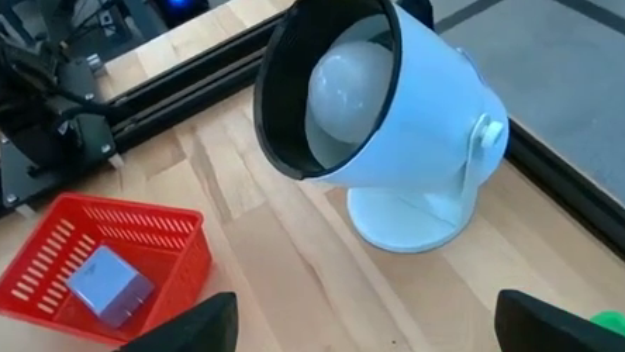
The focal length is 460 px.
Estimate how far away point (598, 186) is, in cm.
34.3
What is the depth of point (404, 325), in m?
0.330
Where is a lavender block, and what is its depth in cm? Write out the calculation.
Pixel: (106, 287)
Edge pixels: (84, 263), (135, 310)
Size in pixels = sqrt((135 - 84)^2 + (310 - 263)^2) = 69 px
Actual size ≈ 5.9 cm
Depth = focal length * actual size / size in pixels = 460 * 5.9 / 69 = 39.3 cm
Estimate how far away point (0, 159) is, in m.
0.500
